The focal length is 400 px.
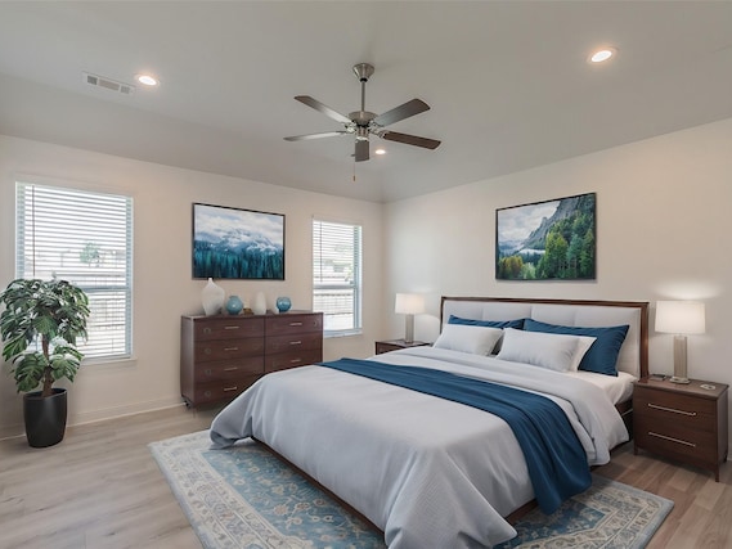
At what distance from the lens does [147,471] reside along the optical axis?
2890 millimetres

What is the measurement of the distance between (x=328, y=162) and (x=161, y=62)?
2.39 m

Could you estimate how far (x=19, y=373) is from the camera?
10.6ft

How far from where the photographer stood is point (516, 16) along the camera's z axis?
7.66 ft

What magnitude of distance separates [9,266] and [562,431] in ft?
14.9

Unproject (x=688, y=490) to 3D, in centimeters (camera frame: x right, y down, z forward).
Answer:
(213, 143, 263)

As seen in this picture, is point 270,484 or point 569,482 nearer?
point 569,482

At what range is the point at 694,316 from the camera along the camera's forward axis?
10.0ft

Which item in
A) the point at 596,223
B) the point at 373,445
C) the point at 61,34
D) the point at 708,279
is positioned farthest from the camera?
the point at 596,223

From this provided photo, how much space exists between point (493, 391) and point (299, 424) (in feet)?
4.29

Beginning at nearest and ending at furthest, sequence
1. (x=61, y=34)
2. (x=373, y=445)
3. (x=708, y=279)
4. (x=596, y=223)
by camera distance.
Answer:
(x=373, y=445) → (x=61, y=34) → (x=708, y=279) → (x=596, y=223)

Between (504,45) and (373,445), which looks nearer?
(373,445)

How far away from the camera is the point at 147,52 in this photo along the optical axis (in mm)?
2746

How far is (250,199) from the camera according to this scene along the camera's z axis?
16.2 feet

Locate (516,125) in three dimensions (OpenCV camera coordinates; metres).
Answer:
(1.46, -1.45, 3.87)

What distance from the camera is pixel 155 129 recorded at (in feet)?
12.6

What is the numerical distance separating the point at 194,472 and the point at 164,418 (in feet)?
4.62

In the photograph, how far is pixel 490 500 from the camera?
6.49 ft

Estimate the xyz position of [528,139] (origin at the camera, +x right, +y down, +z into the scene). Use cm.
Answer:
(165, -137, 405)

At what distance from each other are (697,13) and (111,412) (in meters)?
5.55

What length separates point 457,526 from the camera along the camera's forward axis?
176cm

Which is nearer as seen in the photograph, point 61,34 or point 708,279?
point 61,34

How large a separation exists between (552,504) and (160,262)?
161 inches
